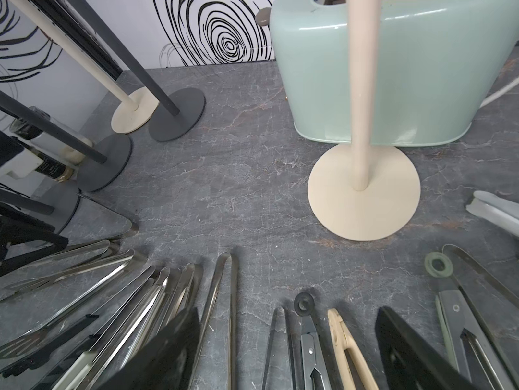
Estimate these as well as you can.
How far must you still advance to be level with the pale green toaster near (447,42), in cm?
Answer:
about 14.5 cm
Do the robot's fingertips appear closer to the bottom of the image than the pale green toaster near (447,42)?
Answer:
yes
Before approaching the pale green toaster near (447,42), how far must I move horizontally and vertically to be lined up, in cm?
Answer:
12.8 cm to the right, 11.1 cm up
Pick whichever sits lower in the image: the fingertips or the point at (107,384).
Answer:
the point at (107,384)
